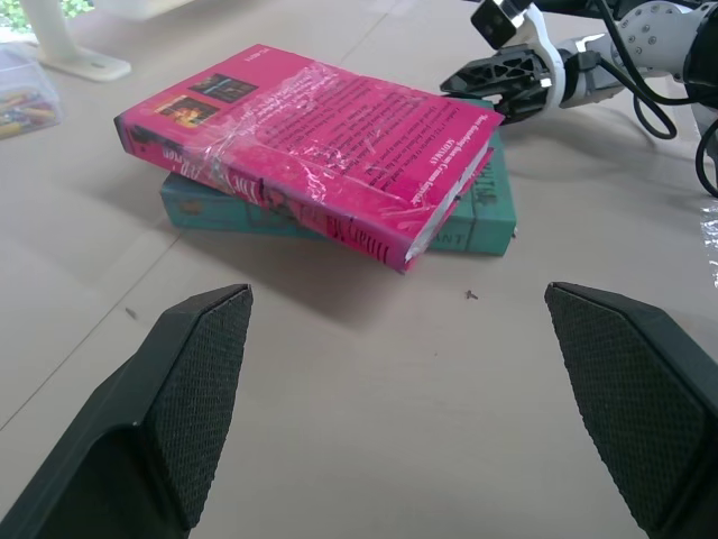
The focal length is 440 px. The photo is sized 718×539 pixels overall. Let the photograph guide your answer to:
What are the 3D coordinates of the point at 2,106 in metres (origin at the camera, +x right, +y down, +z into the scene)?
(-0.303, -0.141, 0.369)

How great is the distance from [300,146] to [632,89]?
282 millimetres

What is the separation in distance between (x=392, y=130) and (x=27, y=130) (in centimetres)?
32.6

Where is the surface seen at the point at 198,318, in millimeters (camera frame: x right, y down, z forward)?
(-27, 8, 75)

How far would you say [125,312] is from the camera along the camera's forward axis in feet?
0.850

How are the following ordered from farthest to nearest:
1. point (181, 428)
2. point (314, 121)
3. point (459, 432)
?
point (314, 121) > point (459, 432) > point (181, 428)

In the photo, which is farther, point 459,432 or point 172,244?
point 172,244

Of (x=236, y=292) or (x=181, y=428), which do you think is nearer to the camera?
(x=181, y=428)

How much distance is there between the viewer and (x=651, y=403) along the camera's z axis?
0.066 metres

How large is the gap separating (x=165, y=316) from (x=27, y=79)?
0.497 metres

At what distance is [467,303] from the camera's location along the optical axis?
26.9 cm

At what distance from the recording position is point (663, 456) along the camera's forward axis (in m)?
0.064

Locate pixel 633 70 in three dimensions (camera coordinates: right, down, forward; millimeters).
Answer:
(220, -162, 349)

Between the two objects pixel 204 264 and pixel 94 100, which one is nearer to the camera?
pixel 204 264

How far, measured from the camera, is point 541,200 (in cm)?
34.0

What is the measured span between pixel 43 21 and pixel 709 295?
618 millimetres

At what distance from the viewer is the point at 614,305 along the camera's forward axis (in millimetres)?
78

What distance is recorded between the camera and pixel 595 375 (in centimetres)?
8.1

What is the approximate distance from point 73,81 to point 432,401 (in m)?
0.474

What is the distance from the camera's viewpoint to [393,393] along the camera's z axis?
22.7 centimetres

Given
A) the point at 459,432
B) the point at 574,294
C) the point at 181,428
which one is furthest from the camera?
the point at 459,432

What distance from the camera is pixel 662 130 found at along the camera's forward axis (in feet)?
1.362

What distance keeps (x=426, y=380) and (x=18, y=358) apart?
0.222 m
